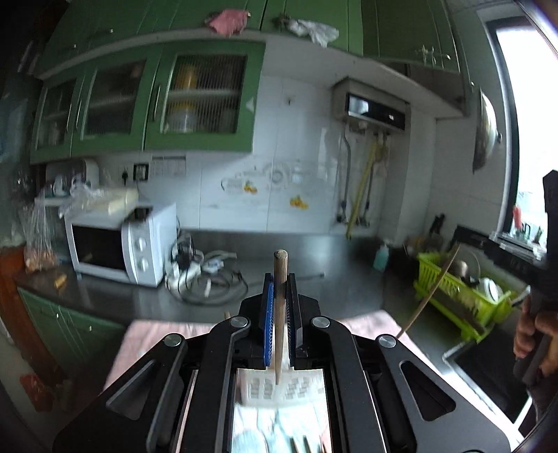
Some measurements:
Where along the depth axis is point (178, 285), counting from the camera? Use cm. 69.0 cm or so.
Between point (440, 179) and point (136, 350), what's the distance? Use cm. ~146.1 cm
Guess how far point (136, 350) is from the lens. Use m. About 0.361 m.
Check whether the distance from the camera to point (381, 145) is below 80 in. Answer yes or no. Yes.
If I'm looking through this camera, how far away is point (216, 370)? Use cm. Maybe 5.4 cm.
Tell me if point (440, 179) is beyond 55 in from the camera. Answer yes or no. No.
